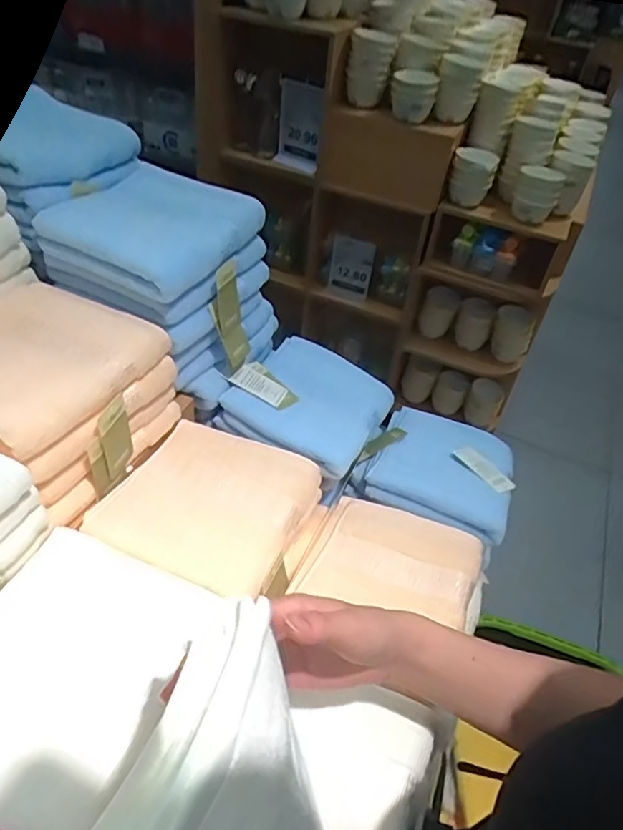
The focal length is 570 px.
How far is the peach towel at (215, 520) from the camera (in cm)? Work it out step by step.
Opposite edges: (87, 512), (267, 590)
Real span ≈ 18.6 cm
Span in pixels = √((267 − 87)² + (590 − 512)²) = 196 px
Depth = focal length × real span ÷ span in pixels = 570 × 18.6 ÷ 196 = 54.1 cm
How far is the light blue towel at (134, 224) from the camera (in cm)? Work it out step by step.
Opposite edges: (33, 226), (264, 208)
Real span ≈ 24.4 cm
Span in pixels = √((264 − 33)² + (226 − 208)²) = 232 px
Depth = focal length × real span ÷ span in pixels = 570 × 24.4 ÷ 232 = 59.9 cm
